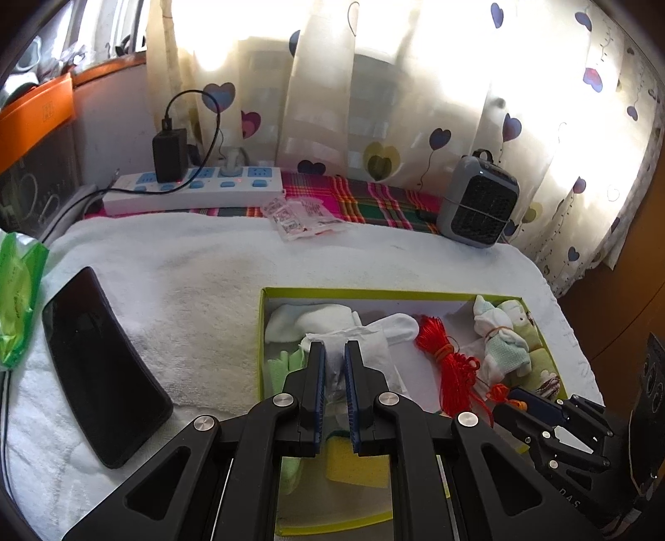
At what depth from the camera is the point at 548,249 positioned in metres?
0.655

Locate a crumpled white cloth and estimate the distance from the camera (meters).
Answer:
(370, 343), 0.136 meters

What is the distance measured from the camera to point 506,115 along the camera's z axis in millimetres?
329

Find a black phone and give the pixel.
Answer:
[100,362]

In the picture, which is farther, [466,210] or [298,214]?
[466,210]

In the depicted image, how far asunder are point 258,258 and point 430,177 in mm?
361

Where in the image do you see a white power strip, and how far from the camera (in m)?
[191, 192], 0.263 m

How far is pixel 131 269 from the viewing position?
0.603 ft

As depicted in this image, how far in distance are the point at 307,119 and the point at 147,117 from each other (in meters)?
0.253

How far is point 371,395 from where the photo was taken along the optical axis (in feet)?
0.270

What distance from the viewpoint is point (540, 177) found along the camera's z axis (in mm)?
363

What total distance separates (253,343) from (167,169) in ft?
0.825

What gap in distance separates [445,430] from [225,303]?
0.568 feet

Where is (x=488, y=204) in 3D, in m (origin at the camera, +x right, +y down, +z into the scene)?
(0.226, -0.112, 0.307)

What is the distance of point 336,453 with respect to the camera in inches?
4.13

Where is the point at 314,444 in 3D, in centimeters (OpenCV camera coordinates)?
(-0.5, 4.8, 6.5)

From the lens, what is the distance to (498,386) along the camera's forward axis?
0.496ft

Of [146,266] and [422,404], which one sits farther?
[146,266]

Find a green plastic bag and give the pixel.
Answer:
(17, 300)

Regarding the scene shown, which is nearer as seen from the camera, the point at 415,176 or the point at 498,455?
the point at 498,455

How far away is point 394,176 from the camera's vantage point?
418mm
